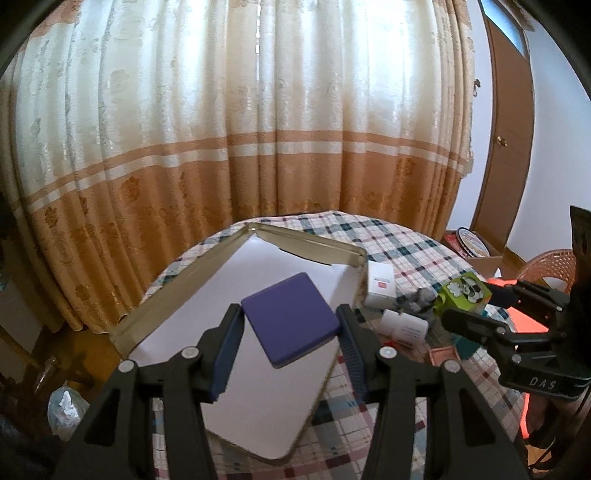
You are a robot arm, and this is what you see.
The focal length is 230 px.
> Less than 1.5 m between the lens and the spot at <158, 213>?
Yes
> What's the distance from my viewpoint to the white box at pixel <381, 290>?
Estimated at 27.3 cm.
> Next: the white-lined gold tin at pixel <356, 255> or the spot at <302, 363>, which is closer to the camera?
That would be the spot at <302, 363>.
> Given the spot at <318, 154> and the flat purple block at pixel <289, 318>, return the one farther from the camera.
The spot at <318, 154>.
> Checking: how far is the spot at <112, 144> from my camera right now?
The depth is 42.5 cm.
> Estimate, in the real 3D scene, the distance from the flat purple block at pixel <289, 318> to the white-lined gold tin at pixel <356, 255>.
Somewhere around 23.2 cm.
